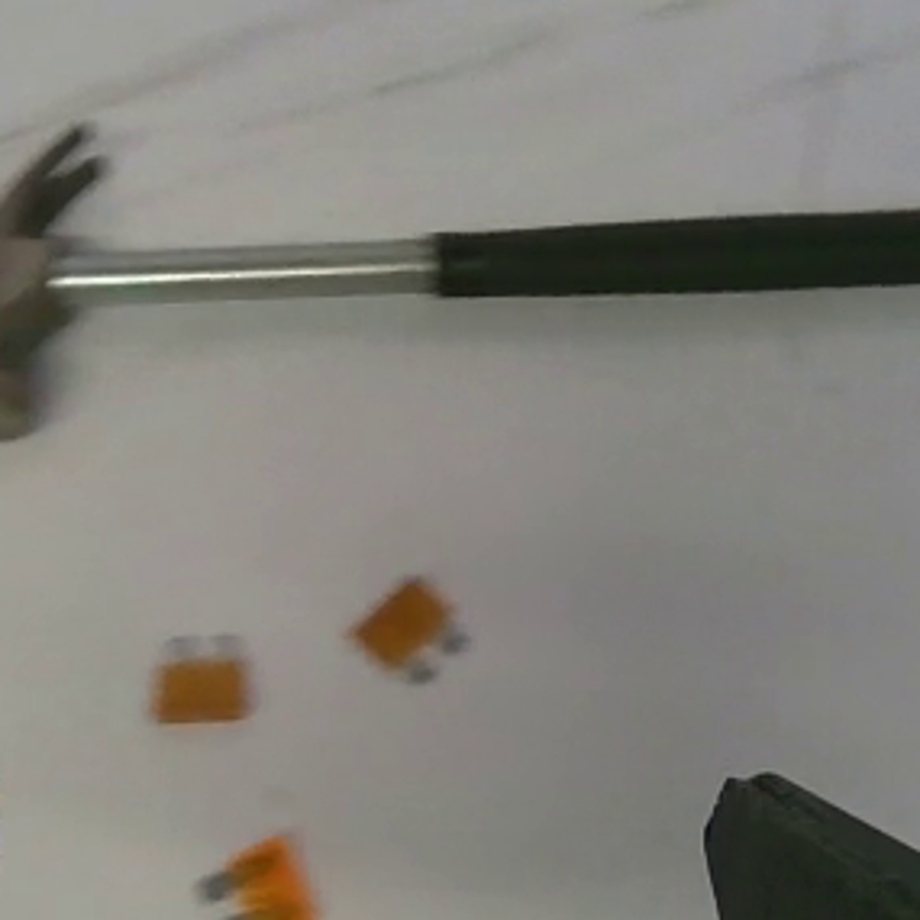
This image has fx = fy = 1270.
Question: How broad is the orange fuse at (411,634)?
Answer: 19 mm

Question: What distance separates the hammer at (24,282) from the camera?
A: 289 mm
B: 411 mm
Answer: A

